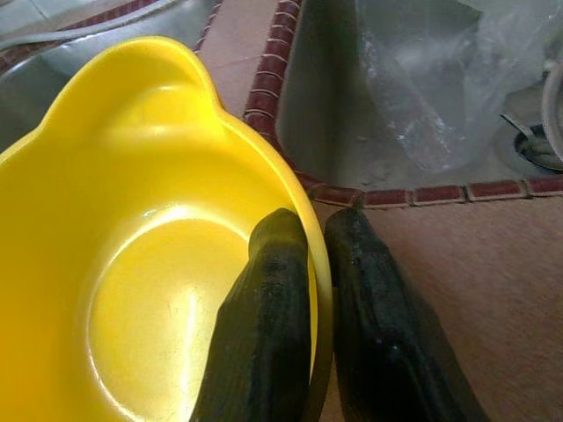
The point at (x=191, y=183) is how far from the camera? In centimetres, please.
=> approx. 13.7 cm
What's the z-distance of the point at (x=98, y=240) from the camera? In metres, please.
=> approx. 0.146 m
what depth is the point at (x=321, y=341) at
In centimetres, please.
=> approx. 6.9 cm
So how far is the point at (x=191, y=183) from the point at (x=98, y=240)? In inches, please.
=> approx. 1.9 in
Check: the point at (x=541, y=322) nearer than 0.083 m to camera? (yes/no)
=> no
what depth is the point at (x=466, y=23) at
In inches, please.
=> approx. 13.0 in
